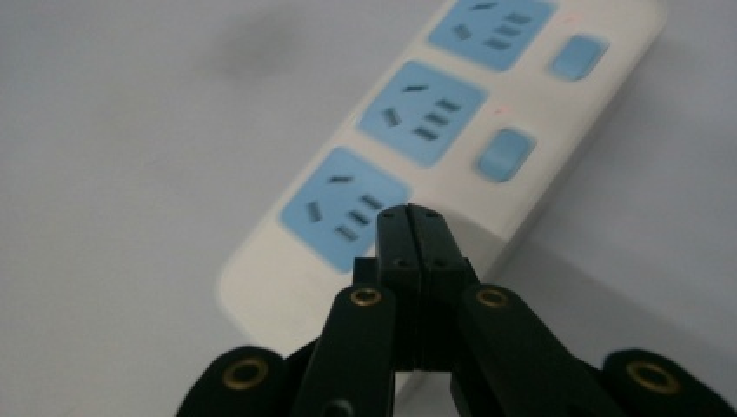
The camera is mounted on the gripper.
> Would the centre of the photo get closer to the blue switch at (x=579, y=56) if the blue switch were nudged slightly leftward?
yes
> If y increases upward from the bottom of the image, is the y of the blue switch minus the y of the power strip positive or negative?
positive
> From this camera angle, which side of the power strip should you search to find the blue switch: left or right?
right
